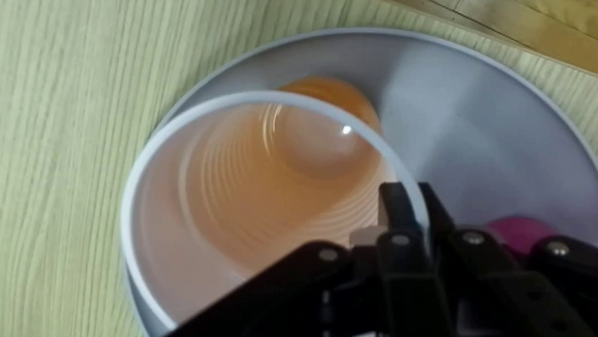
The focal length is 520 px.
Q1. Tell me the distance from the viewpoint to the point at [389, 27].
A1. 251 mm.

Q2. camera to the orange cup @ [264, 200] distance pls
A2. 220 mm.

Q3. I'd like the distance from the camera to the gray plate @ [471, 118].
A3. 256 mm.

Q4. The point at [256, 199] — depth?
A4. 216 mm.

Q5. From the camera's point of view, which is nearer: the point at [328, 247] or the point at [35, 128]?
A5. The point at [328, 247].

